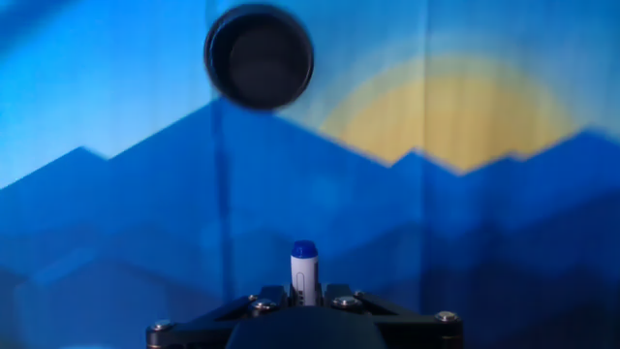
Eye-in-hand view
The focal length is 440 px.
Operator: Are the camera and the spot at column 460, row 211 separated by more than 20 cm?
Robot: yes
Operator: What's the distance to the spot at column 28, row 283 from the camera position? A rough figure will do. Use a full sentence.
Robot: From where the picture was taken, the spot at column 28, row 283 is about 48 cm away.
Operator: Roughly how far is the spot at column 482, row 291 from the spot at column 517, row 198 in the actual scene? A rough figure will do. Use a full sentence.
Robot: A straight line from the spot at column 482, row 291 to the spot at column 517, row 198 would be 11 cm long.
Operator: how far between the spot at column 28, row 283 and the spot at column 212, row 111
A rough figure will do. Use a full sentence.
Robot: Measured point to point, the spot at column 28, row 283 and the spot at column 212, row 111 are 28 cm apart.
